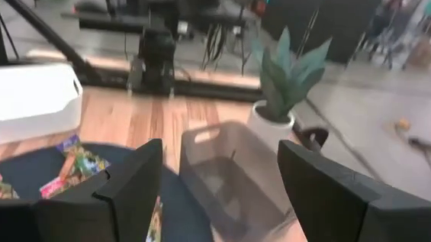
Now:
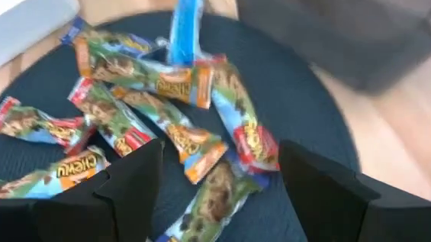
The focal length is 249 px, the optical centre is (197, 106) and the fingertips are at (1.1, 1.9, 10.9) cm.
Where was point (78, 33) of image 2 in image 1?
[70, 145]
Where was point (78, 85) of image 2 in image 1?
[53, 181]
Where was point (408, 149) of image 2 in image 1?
out of view
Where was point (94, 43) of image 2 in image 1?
[79, 158]
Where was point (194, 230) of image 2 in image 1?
out of view
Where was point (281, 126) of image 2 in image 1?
out of view
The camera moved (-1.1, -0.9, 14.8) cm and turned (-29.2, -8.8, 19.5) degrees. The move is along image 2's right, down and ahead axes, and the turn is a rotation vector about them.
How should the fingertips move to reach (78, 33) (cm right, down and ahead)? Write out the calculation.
Same point in image 1: (70, 145)
Lens distortion: small
Without the rotation = (70, 145) rotated by (29.2, 8.8, -19.5) degrees = (112, 51)
Shift in x = 112 - 78 = 34 px
Pixels from centre = 112 - 197 = -85 px
Depth = (focal length * move right - pixels from centre * move ahead) / shift = (249 * (-1.1) - (-85) * 14.8) / 34 = (-273.9 - (-1258)) / 34 = 984.1 / 34 = 28.9 cm
Right of the camera ≈ -14.0 cm
Down from the camera ≈ -8.6 cm
Offset = (right, down, depth) - fingertips = (-14.0, -8.6, 28.9) - (1.1, 1.9, 10.9) = (-15.1, -10.5, 18.0) cm
Between the fingers? no
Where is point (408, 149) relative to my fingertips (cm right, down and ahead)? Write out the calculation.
Same point in image 1: out of view, so can't triangulate
Depth by eye ≈ 20.0 cm
Right of the camera ≈ 17.2 cm
Down from the camera ≈ 3.4 cm
Offset = (right, down, depth) - fingertips = (17.2, 3.4, 20.0) - (1.1, 1.9, 10.9) = (16.1, 1.5, 9.1) cm
Between the fingers? no
